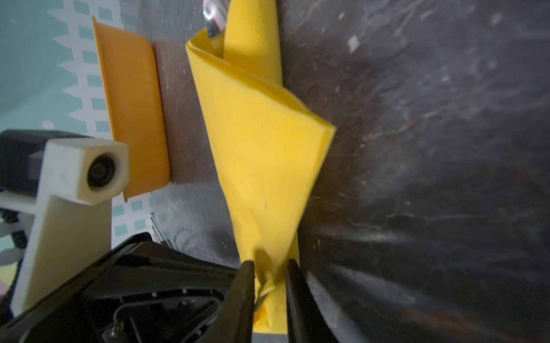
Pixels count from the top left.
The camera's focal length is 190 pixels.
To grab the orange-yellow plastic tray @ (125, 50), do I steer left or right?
From what I can see, left.
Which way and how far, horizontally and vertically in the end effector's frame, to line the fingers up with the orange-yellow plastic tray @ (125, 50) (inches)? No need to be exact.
Move 7 in left and 4 in up.
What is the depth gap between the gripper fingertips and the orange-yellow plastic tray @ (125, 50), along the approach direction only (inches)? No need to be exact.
Something like 9 in.
